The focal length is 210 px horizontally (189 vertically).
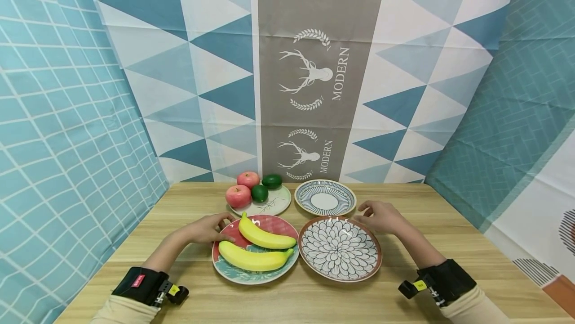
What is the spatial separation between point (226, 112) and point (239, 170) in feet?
0.81

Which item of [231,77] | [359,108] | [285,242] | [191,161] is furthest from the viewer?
[191,161]

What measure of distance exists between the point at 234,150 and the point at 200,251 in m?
0.36

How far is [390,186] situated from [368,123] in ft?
1.00

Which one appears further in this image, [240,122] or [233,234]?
[240,122]

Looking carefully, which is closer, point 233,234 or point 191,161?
point 233,234

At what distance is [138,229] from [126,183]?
0.15 m

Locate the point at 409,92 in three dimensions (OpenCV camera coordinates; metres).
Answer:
(0.348, -0.227, 0.621)

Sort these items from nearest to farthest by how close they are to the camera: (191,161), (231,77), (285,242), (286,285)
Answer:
1. (286,285)
2. (285,242)
3. (231,77)
4. (191,161)

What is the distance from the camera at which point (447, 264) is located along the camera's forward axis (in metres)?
0.38

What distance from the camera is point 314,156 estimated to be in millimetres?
761

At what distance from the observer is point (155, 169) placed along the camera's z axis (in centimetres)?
69.9

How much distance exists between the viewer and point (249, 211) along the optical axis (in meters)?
0.66

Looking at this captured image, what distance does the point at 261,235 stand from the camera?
1.767 ft

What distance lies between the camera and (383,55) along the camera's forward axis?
1.870 feet

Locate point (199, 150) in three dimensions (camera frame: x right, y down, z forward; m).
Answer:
(-0.324, -0.044, 0.726)

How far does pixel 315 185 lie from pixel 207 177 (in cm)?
41.1

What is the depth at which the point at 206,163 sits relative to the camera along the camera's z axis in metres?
0.76

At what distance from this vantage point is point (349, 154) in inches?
29.73

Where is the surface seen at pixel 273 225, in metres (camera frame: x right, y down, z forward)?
(-0.053, 0.198, 0.586)

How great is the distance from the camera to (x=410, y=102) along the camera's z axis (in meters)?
0.64

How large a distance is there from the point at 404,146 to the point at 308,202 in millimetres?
402

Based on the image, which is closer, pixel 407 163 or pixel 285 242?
pixel 285 242
